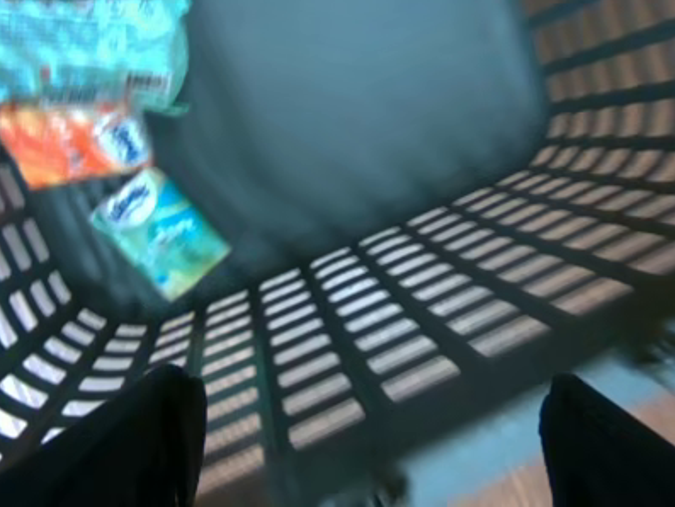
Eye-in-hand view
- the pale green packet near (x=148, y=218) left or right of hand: left
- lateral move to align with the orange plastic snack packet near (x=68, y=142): left: 7 inches
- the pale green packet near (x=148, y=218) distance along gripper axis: 9 inches
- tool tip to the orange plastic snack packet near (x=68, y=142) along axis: 9 inches
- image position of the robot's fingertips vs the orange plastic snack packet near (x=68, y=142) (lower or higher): lower
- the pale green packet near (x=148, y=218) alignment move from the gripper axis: left: 5 inches / down: 3 inches
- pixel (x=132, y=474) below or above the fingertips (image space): below
